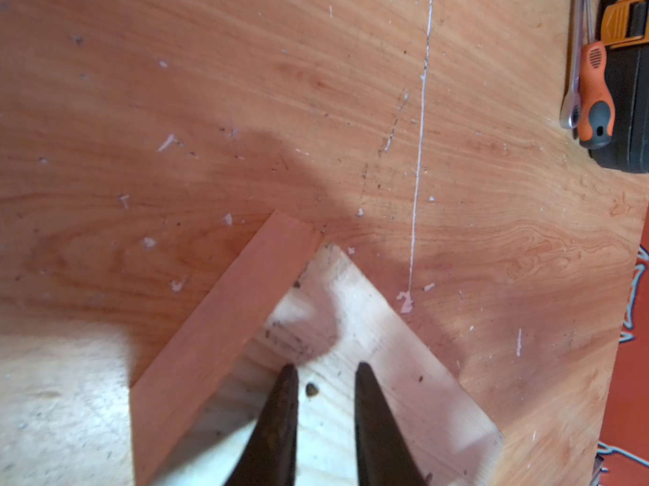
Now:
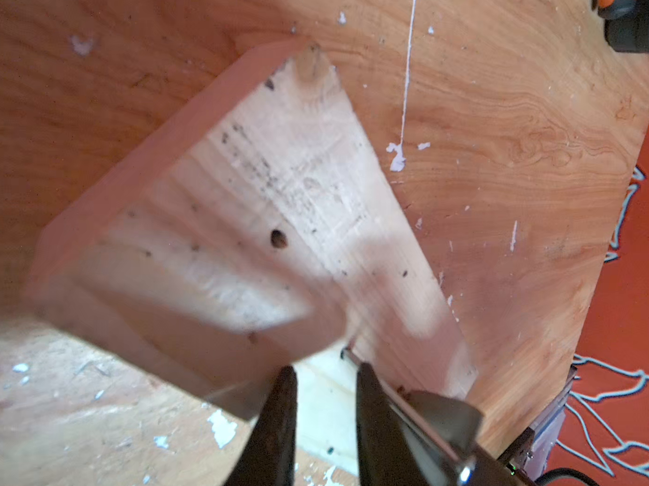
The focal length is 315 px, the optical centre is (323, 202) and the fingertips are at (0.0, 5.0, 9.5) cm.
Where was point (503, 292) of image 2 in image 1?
[513, 396]
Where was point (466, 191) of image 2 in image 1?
[470, 314]
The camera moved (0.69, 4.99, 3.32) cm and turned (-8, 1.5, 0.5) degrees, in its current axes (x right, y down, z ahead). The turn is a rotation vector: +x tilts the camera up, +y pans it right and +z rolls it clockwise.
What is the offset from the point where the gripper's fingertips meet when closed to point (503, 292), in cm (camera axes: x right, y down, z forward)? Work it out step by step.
Match in image 1: (513, 396)
Lens distortion: small, but non-square pixels can throw off triangulation
Depth: about 29.1 cm
Right of the camera: about 16.6 cm
Down from the camera: about 7.8 cm
Offset = (right, down, depth) - fingertips = (16.6, 7.8, 29.1) - (0.0, 5.0, 9.5) = (16.6, 2.8, 19.6) cm
Would the fingertips close on that exact spot? no
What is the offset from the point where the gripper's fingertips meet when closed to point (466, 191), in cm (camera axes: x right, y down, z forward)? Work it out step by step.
Match in image 1: (470, 314)
Lens distortion: small, but non-square pixels can throw off triangulation
Depth: about 20.9 cm
Right of the camera = (x - centre x) * depth / focal length = (466 - 323) * 20.9 / 315 = 9.5 cm
Down from the camera = (y - centre y) * depth / focal length = (191 - 202) * 20.9 / 315 = -0.7 cm
Offset = (right, down, depth) - fingertips = (9.5, -0.7, 20.9) - (0.0, 5.0, 9.5) = (9.5, -5.7, 11.4) cm
Would the fingertips close on that exact spot? no
